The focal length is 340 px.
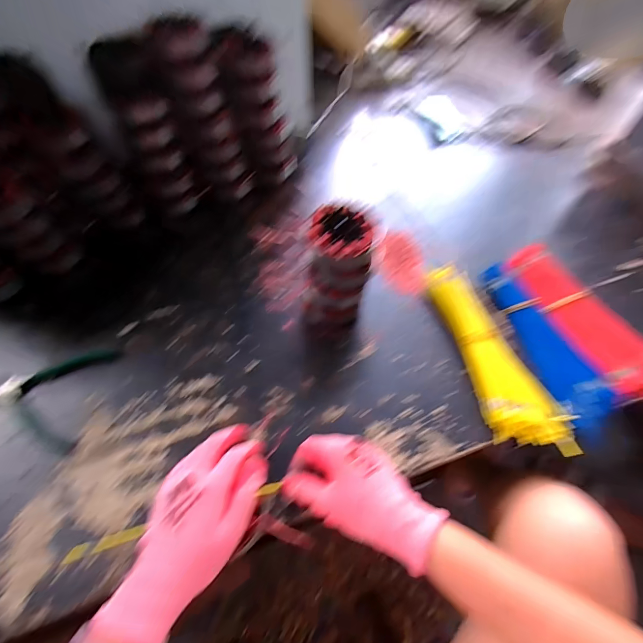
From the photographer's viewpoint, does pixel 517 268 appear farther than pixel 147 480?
Yes

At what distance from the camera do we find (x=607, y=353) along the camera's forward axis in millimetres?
439

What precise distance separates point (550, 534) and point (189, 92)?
0.74 meters

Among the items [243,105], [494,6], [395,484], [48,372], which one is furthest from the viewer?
[494,6]

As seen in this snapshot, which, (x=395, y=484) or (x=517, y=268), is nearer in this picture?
(x=395, y=484)

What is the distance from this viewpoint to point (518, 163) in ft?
2.45

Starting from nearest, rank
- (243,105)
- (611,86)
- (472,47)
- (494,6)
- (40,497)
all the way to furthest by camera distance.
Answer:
1. (40,497)
2. (243,105)
3. (611,86)
4. (472,47)
5. (494,6)

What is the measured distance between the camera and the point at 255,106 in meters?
0.59

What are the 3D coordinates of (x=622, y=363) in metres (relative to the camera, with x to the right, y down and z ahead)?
(0.380, 0.052, 0.427)

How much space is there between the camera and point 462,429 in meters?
0.41

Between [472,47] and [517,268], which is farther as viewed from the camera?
[472,47]

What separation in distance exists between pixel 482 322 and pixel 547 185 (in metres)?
0.45

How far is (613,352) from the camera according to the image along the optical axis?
1.434 feet

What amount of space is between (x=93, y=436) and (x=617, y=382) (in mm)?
645

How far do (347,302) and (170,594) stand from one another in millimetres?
356

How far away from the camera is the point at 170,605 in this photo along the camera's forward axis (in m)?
0.27

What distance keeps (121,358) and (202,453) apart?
0.822 feet

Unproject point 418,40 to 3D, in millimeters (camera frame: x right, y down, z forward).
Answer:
(310, -902, 1085)

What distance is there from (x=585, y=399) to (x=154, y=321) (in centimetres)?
58.8

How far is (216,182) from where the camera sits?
2.067ft

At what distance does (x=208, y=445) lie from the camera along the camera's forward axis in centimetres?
33.1

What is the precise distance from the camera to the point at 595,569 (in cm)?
31.3

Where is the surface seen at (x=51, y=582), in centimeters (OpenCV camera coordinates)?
(-25.7, 24.9, 32.2)
